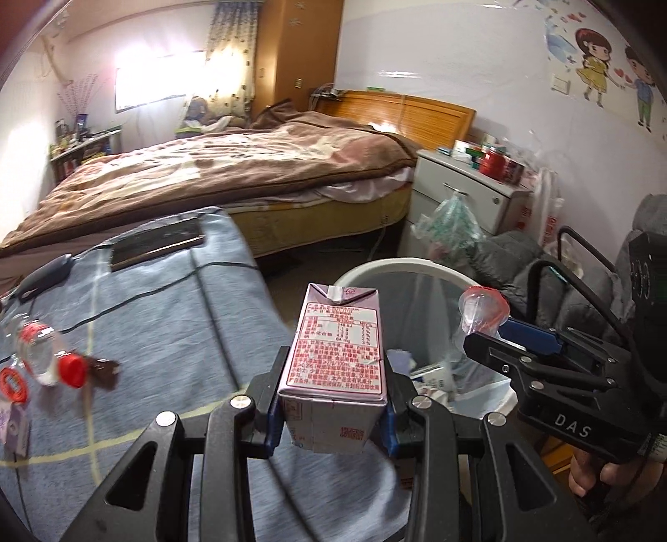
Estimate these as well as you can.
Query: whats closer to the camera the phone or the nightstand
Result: phone
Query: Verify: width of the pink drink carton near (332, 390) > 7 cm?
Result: No.
